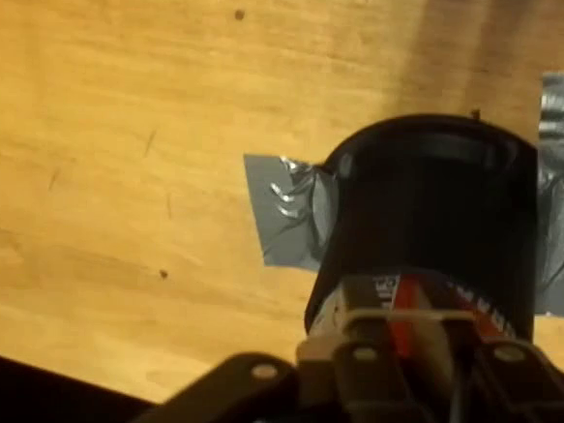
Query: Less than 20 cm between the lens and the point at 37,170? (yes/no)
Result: No
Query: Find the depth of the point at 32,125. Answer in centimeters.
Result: 33.2 cm
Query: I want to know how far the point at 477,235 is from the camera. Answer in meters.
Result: 0.240 m
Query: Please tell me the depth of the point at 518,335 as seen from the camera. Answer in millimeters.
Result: 229 mm
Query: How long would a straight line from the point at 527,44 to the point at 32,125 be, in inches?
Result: 8.7 in
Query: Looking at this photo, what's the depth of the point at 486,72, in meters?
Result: 0.246 m
